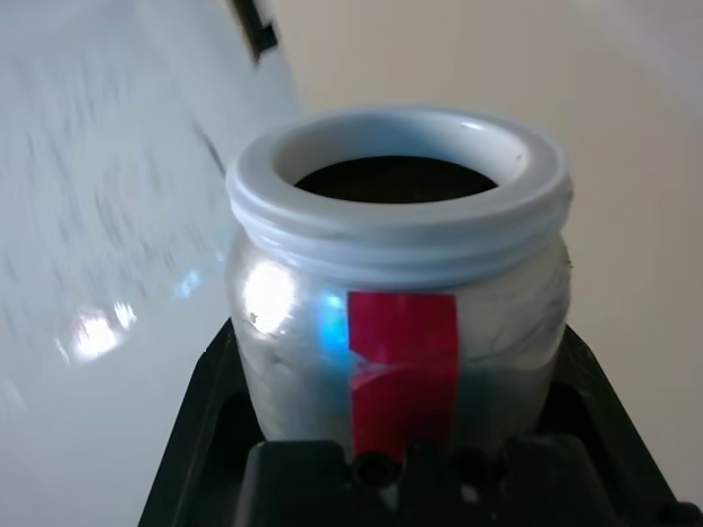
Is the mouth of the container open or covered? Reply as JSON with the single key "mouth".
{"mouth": "open"}
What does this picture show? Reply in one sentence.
A silvery jar with a thick pale rim and a strip of red tape on its side is seen close up above black gripper parts, against a pale background.
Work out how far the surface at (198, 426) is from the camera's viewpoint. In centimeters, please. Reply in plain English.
Approximately 7.5cm.
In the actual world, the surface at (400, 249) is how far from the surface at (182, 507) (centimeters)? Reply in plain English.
Approximately 4.9cm.
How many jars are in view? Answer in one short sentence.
There is one jar in view.
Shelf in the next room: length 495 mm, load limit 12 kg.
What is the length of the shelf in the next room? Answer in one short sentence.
The shelf is 495 mm long.
